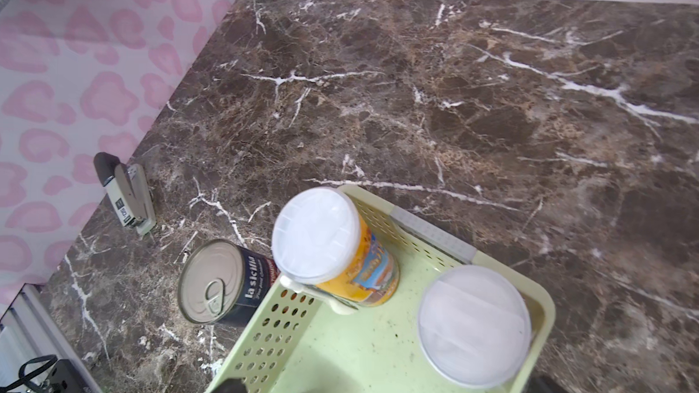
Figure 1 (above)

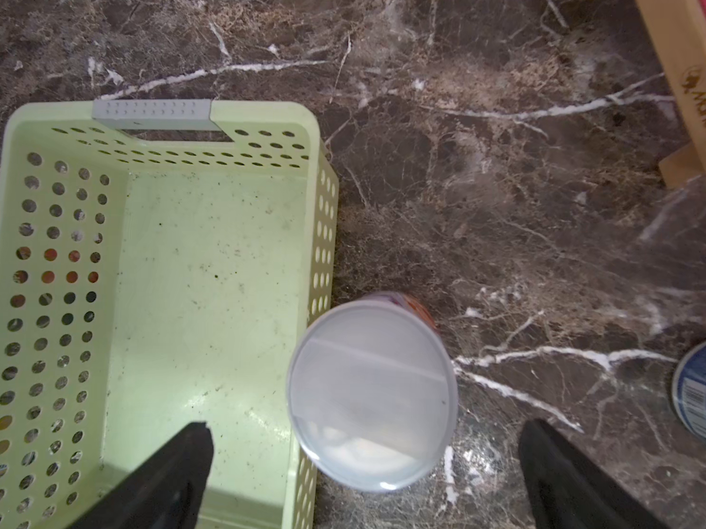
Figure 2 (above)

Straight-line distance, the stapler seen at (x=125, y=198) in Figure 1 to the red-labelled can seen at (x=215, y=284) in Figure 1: 33.1 cm.
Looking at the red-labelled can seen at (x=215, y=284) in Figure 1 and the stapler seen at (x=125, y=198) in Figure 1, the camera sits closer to the red-labelled can.
